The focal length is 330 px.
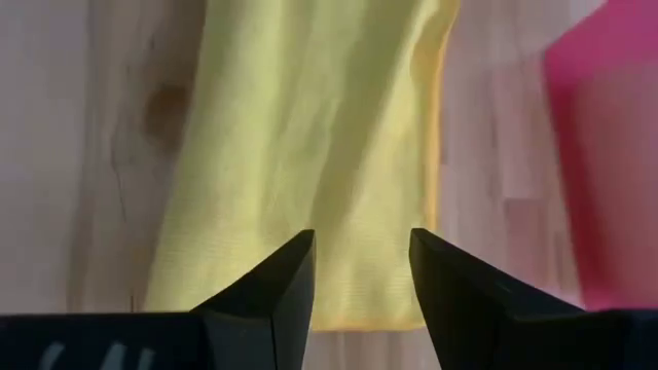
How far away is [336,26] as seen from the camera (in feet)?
0.577

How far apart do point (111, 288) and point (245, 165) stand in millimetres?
69

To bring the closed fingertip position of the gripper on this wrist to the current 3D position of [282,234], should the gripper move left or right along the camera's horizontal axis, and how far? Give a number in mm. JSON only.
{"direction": "left", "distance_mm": 33}

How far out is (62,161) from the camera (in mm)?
125

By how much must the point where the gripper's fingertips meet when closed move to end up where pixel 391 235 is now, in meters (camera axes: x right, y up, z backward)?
(0.019, -0.006, -0.057)

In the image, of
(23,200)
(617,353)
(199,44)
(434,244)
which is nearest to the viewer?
(617,353)

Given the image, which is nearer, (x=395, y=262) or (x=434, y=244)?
(x=434, y=244)

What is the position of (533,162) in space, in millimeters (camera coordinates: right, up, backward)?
(133, 15, -220)

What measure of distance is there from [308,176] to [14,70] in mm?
119

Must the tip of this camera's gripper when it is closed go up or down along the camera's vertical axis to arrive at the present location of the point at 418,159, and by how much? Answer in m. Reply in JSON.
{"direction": "up", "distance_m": 0.033}

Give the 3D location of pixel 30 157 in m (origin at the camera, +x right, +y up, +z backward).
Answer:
(-0.111, 0.010, -0.122)

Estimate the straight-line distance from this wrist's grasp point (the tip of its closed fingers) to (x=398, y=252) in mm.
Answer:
63

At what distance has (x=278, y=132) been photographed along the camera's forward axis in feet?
0.510

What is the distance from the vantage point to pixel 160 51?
0.468ft

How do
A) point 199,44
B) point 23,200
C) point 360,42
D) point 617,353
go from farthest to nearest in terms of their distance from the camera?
1. point 360,42
2. point 199,44
3. point 23,200
4. point 617,353

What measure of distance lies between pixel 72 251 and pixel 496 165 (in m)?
0.219

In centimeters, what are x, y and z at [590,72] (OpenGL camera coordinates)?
(16.6, 7.3, -21.3)

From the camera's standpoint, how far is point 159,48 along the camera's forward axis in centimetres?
14.3

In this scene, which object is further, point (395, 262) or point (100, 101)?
point (395, 262)

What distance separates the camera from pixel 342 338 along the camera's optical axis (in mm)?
157

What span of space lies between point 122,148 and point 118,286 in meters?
0.054

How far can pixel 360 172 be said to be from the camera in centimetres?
16.3

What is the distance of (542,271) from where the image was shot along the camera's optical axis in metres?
0.211

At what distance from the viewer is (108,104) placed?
0.437ft

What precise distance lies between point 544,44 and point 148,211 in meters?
0.274

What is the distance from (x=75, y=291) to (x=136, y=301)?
21mm
